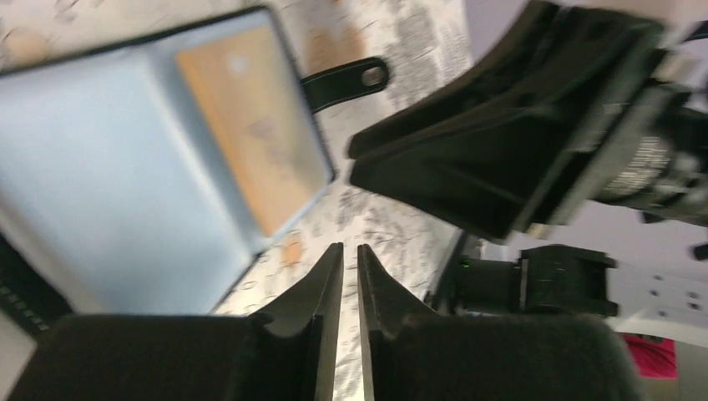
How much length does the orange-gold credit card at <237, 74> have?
8.6 cm
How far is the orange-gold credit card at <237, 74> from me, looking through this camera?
15.2 cm
